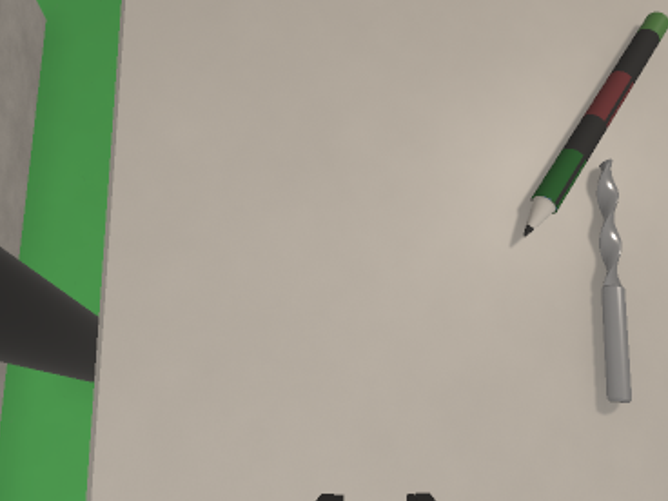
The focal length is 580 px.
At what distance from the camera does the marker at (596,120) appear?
25.4 cm

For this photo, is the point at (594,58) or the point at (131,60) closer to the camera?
The point at (131,60)

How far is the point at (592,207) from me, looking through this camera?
25.6 cm

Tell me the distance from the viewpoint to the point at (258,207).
23.2 cm

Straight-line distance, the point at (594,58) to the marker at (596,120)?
4.6 cm

